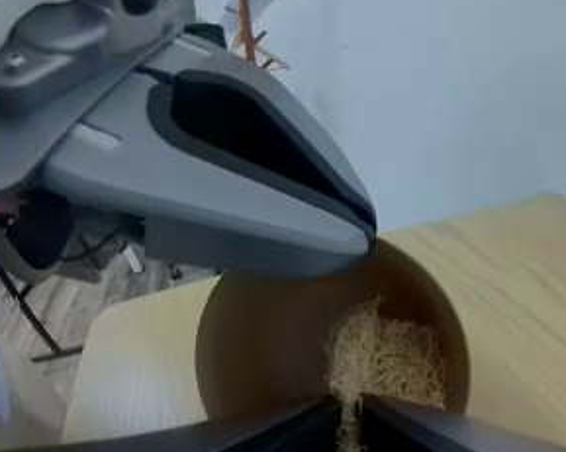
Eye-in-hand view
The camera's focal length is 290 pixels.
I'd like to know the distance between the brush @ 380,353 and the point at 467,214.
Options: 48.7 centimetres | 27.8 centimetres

27.8 centimetres

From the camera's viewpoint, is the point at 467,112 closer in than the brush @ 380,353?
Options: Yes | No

No

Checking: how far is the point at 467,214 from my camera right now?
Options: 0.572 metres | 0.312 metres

0.312 metres

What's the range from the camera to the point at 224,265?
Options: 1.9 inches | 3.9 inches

3.9 inches

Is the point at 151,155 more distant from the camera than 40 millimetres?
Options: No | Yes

Yes

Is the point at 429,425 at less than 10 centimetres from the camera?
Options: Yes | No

Yes

